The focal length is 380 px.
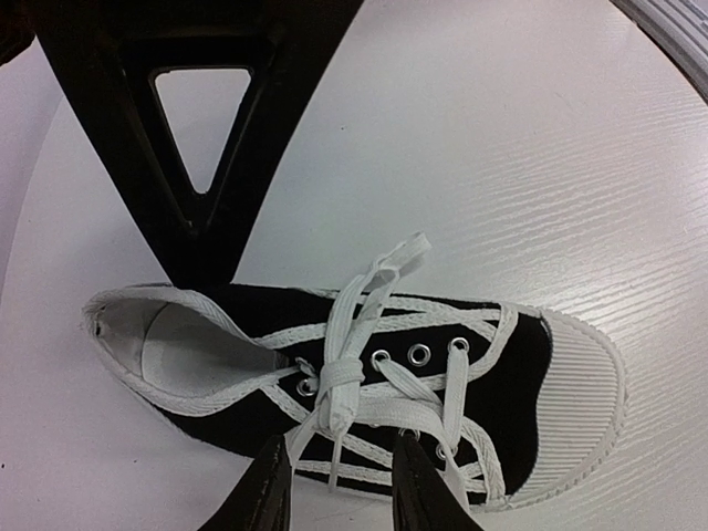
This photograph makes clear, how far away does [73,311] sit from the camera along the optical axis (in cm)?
25.2

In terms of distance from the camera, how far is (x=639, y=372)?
150 millimetres

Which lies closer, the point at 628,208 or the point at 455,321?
the point at 455,321

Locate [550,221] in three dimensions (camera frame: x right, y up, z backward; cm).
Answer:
(11.9, 2.1, -19.5)

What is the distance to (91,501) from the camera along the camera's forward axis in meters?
0.187

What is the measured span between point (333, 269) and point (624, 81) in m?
0.274

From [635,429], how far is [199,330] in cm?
23.2

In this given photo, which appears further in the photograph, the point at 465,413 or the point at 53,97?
the point at 53,97

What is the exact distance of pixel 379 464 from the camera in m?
0.128

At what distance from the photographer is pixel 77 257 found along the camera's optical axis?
274 mm

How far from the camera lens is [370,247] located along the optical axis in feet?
0.703

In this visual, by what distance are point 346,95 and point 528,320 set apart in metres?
0.208

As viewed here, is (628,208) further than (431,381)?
Yes

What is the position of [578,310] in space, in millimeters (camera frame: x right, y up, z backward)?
(124, -27, -172)

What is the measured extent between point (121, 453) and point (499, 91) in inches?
14.28

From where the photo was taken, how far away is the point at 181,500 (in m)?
0.178

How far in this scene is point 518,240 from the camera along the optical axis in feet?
0.641

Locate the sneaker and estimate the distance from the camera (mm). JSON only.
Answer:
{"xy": [487, 366], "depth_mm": 135}
